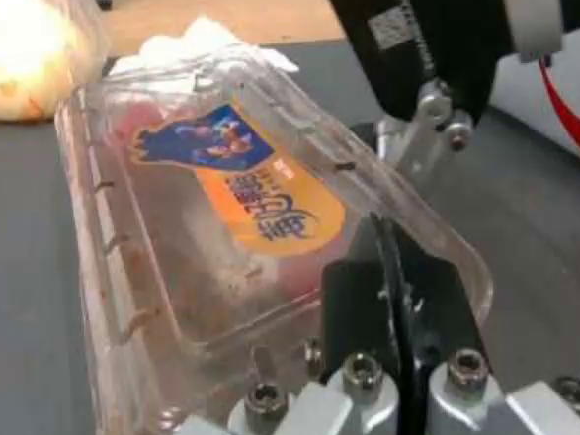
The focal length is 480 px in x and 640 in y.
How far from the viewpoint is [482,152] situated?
0.997 feet

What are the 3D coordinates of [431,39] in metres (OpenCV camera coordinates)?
(0.042, -0.039, 0.140)

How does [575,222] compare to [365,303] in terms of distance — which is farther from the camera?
[575,222]

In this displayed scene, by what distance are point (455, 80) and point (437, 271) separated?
52 millimetres

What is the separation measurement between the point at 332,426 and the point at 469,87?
10.2 centimetres

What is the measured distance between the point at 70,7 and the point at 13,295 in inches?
7.03

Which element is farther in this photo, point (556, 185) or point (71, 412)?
point (556, 185)

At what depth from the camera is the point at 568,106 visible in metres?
0.270

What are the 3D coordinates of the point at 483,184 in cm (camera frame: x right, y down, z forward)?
(11.5, -1.5, 27.3)

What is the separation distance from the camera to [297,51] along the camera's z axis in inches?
17.93

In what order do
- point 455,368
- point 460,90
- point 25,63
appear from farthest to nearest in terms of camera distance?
1. point 25,63
2. point 460,90
3. point 455,368

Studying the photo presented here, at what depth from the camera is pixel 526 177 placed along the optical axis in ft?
0.918

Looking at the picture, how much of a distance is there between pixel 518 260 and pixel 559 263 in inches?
0.78

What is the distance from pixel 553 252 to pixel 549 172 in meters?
0.076

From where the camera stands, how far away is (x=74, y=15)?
0.325m

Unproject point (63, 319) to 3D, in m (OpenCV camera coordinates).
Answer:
(-0.086, 0.030, 0.190)

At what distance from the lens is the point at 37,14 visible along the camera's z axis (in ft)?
1.015

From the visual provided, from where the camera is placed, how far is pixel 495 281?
208 mm

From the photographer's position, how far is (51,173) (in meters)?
0.269

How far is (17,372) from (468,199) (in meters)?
0.219

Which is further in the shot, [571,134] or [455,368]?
[571,134]

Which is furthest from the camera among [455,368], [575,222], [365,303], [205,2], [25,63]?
[205,2]

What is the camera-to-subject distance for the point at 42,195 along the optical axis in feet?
0.834
